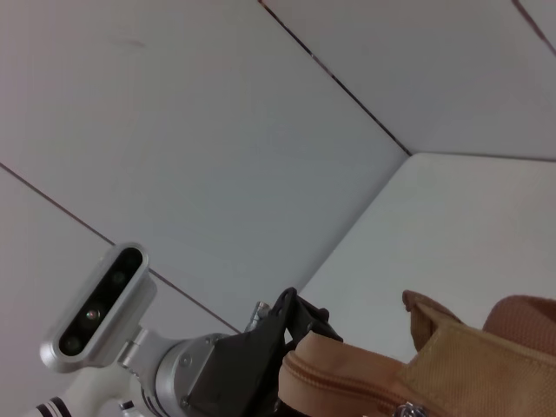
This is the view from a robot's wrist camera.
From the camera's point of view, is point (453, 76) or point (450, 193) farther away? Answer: Point (450, 193).
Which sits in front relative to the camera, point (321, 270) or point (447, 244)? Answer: Point (447, 244).
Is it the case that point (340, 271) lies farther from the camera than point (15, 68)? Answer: Yes.
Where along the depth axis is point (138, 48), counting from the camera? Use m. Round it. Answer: 0.72 m.
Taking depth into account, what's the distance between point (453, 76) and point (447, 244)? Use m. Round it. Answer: 0.19 m.
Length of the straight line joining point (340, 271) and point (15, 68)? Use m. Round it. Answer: 0.51 m.
